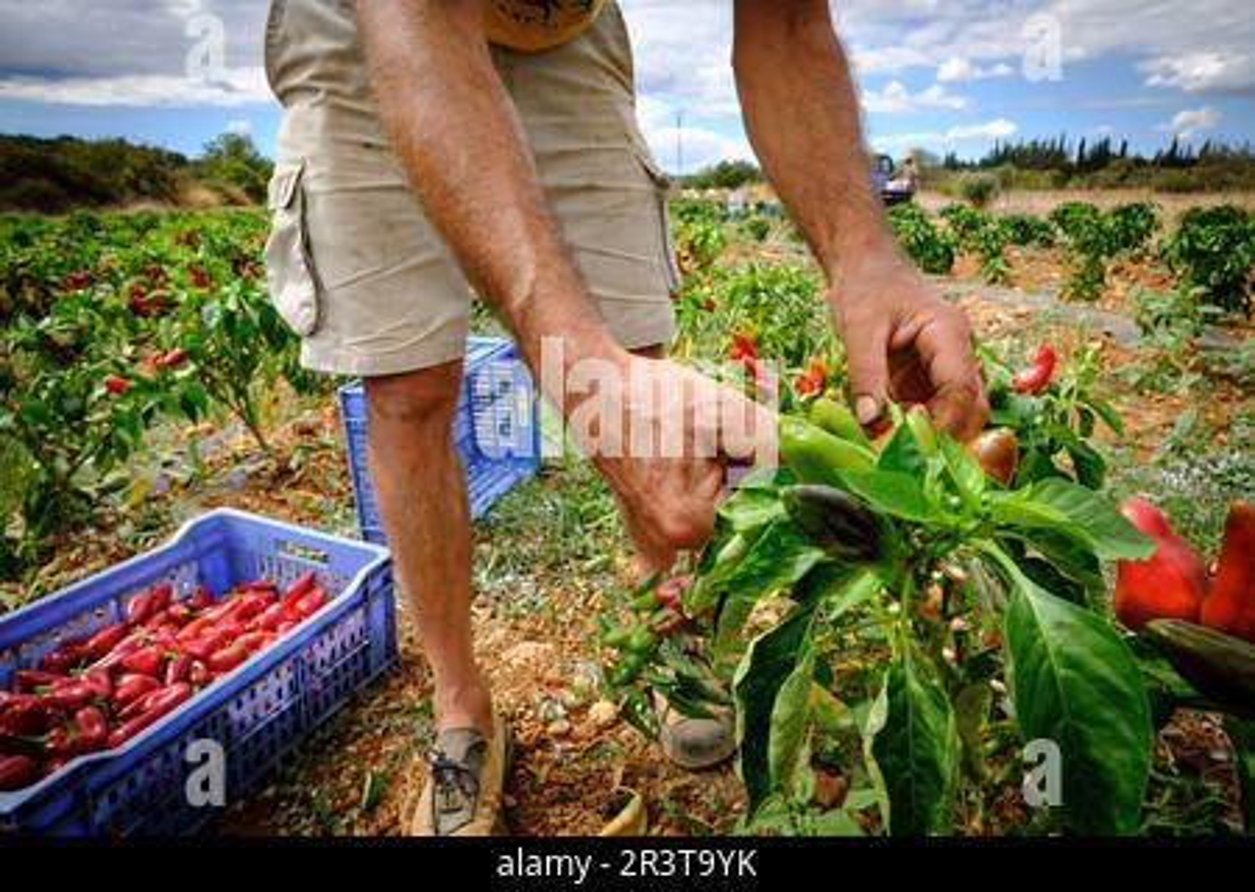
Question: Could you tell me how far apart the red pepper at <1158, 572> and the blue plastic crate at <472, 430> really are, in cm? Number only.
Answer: 155.6

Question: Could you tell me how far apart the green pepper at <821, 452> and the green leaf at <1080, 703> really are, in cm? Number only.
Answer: 18.9

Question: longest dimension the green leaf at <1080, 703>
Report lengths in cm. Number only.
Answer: 15.9

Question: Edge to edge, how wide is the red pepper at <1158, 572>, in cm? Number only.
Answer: 5.7

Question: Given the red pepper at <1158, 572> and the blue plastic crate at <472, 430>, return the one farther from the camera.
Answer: blue plastic crate

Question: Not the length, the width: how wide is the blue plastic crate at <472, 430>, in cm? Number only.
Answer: 38.9

